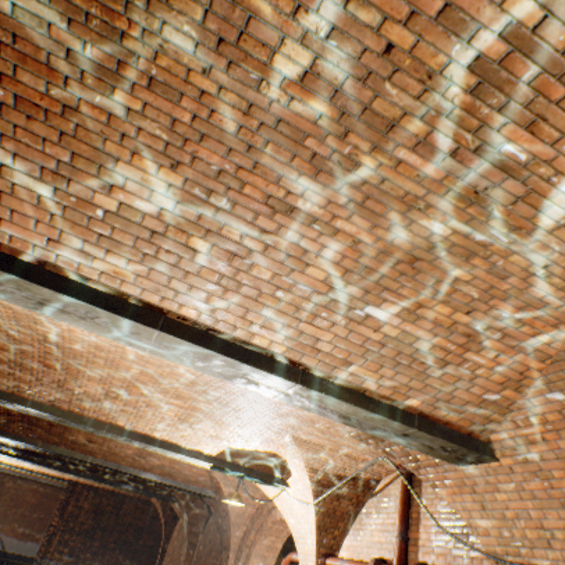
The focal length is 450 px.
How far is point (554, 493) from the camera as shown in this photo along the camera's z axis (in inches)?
155

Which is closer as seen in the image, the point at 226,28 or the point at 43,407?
the point at 226,28

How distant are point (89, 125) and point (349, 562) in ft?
25.0

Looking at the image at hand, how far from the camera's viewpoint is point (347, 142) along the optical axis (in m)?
2.25

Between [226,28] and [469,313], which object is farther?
[469,313]

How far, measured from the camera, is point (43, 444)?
11.4 m

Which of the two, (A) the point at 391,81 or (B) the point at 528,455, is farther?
(B) the point at 528,455

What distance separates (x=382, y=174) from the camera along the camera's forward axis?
7.75ft

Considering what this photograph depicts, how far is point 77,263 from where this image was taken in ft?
10.8

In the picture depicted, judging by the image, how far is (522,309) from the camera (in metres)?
2.98

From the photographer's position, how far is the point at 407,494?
6733mm

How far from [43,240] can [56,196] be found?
17.2 inches

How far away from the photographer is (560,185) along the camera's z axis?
2159mm

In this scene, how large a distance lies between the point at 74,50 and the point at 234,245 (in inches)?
52.4

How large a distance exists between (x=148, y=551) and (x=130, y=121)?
21966mm

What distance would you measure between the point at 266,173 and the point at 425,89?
938 mm

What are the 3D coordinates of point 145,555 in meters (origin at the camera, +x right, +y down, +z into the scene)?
(-6.04, 12.16, 19.36)

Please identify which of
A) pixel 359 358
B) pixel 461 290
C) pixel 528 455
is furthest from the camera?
pixel 528 455

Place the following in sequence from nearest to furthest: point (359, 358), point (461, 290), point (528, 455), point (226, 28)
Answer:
point (226, 28) → point (461, 290) → point (359, 358) → point (528, 455)

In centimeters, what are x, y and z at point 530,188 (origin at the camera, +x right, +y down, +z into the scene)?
(125, -47, 221)

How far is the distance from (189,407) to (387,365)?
13.3 feet

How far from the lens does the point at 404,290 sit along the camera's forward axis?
9.98ft

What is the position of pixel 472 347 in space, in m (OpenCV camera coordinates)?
(1.48, 0.51, 3.38)
